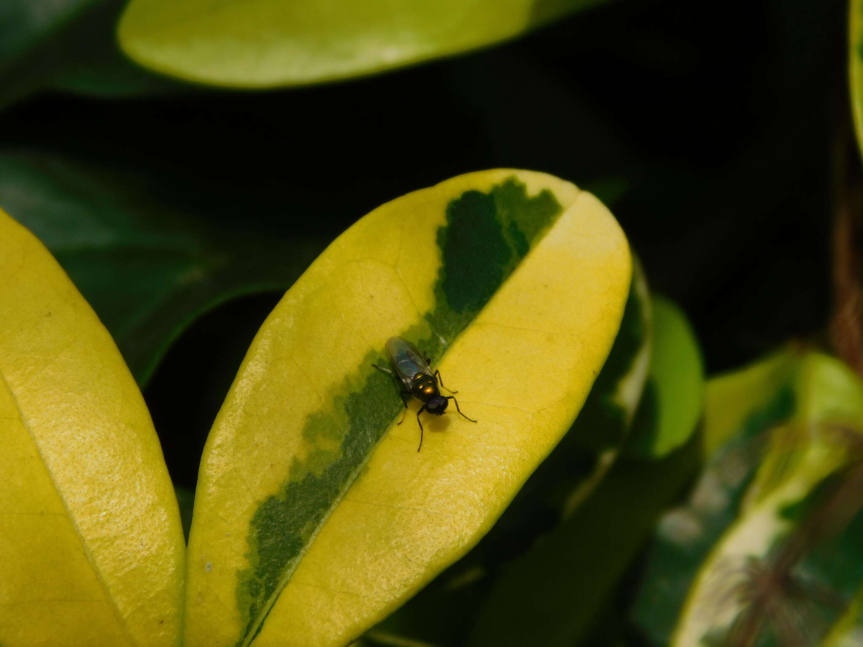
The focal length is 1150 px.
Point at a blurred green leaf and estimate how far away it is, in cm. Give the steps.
Position in the image: (669, 386)
Opposite edges: (658, 456), (679, 310)
Span in the image = sqrt((679 - 658)^2 + (456 - 310)^2) = 148 px
Physical span ≈ 1.1 cm
Distance from the camera = focal length * physical span / span in the image = 1150 * 1.1 / 148 = 8.5 cm
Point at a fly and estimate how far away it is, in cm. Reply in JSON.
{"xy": [418, 380], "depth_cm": 6.9}
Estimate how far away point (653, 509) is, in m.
0.09
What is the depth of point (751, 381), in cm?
9.5
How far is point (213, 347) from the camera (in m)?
0.08
